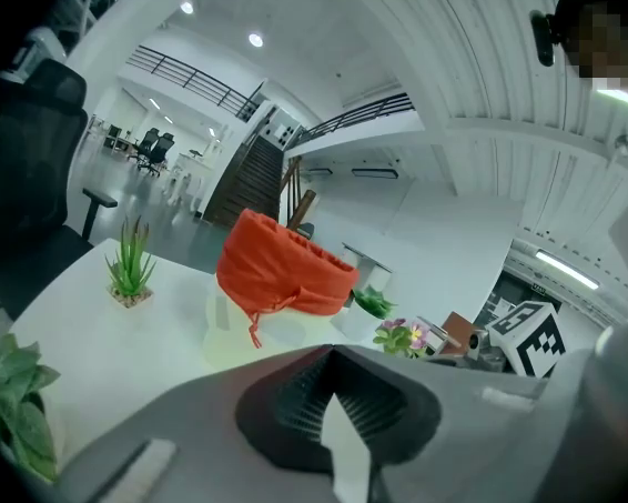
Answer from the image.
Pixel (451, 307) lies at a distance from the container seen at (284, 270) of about 2562 mm.
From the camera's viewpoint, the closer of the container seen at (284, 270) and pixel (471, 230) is the container seen at (284, 270).
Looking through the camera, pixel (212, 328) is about 175 mm away.
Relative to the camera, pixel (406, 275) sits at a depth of 2349 mm.
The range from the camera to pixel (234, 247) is 166 mm.
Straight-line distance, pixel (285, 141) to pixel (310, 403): 6576 mm.
